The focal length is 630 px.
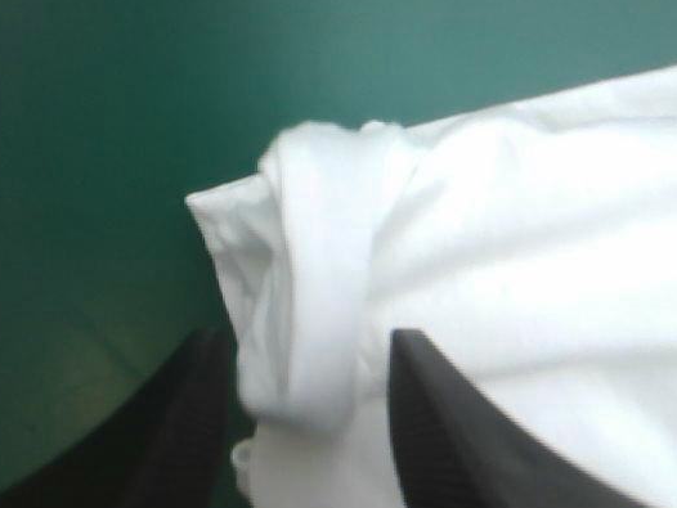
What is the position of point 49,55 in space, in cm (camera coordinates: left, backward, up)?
(7.9, -16.9, 5.4)

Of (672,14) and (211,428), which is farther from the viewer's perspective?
(672,14)

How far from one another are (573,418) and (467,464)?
88 mm

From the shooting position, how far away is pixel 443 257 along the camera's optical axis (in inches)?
5.95

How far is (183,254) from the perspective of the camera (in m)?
0.175

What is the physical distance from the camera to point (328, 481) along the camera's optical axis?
0.525ft

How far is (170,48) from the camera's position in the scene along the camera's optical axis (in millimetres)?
167

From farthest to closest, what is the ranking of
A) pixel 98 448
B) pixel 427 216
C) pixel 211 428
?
pixel 427 216 > pixel 211 428 > pixel 98 448

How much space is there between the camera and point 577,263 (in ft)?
0.503

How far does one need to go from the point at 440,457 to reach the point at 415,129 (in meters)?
0.100

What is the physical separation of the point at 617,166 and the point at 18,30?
159mm

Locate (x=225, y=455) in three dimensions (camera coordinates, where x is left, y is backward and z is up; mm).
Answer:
(31, -177, -55)

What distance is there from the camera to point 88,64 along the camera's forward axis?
16.9cm

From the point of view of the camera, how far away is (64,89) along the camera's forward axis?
0.170m

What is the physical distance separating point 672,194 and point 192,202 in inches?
4.58

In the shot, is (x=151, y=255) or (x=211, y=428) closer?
(x=211, y=428)

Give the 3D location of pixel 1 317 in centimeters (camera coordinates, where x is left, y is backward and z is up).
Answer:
(9.7, -18.2, -1.8)

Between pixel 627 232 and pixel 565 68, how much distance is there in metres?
0.044

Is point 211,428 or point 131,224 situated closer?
point 211,428

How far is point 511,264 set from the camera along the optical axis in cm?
15.3

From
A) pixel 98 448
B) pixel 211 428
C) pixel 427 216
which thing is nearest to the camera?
pixel 98 448

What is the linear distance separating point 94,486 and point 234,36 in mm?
127

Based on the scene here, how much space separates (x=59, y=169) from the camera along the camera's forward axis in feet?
0.570
